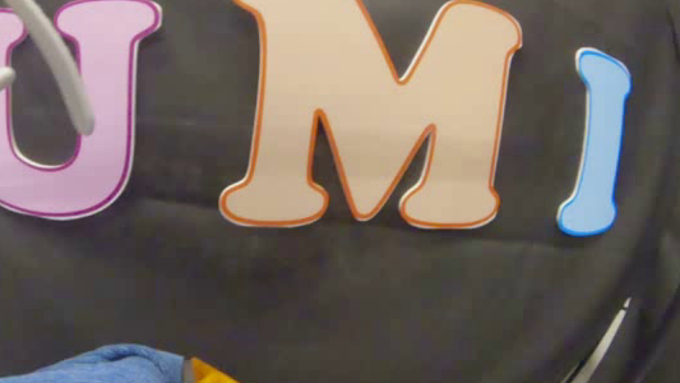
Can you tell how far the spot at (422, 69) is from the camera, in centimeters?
42.2 cm
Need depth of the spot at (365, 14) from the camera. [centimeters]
38.1 cm
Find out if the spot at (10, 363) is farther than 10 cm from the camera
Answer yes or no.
yes
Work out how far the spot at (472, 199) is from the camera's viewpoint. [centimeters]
48.3 cm
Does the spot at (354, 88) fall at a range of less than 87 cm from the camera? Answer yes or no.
yes
